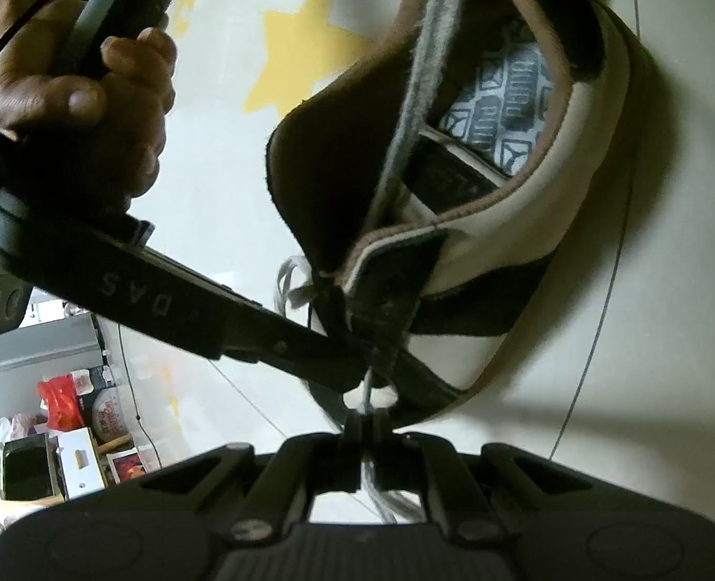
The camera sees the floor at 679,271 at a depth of eleven centimetres.
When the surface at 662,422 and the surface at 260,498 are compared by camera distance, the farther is the surface at 662,422.
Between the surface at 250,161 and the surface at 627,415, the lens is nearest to the surface at 627,415.
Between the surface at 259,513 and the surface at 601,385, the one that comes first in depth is the surface at 259,513.
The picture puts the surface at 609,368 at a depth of fourteen centimetres.
